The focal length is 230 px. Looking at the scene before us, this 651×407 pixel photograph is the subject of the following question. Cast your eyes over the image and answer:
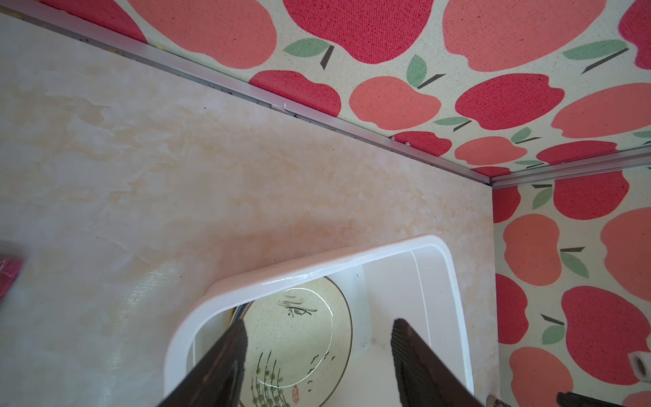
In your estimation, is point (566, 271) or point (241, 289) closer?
point (241, 289)

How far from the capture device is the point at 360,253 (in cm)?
24.1

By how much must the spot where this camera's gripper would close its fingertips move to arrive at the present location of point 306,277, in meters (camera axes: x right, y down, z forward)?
(-0.014, 0.017, 0.115)

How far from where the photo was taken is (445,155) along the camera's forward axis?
635 mm

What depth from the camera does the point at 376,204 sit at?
0.488 m

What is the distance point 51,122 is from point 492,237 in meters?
0.953

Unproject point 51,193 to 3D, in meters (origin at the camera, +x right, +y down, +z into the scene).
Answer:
(-0.316, -0.007, 0.266)

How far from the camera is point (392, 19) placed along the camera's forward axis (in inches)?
11.35

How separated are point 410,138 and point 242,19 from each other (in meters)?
0.426

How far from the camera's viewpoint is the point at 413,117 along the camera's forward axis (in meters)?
0.481

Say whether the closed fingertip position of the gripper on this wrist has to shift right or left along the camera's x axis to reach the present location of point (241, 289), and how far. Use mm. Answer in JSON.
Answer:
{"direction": "left", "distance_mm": 64}

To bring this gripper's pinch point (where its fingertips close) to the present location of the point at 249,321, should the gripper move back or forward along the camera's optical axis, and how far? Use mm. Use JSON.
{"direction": "forward", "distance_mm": 232}

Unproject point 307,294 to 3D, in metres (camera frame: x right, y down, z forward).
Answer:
(-0.022, 0.141, 0.363)

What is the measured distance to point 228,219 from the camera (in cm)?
35.1

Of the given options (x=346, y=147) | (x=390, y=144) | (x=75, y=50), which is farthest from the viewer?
(x=390, y=144)

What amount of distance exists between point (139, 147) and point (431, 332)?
1.600ft

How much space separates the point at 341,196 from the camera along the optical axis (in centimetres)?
45.0

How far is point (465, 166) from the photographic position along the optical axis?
69.2cm

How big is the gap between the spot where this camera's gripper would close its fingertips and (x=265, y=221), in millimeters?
296

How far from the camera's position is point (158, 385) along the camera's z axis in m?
0.286

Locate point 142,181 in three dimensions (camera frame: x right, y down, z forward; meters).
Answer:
(-0.241, -0.023, 0.307)

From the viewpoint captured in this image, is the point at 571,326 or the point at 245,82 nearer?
the point at 245,82

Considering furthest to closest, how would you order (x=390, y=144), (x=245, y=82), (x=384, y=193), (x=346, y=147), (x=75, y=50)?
(x=390, y=144), (x=384, y=193), (x=346, y=147), (x=245, y=82), (x=75, y=50)

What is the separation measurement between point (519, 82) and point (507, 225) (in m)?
0.504

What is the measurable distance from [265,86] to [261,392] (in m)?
0.449

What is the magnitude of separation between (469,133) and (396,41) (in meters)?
0.324
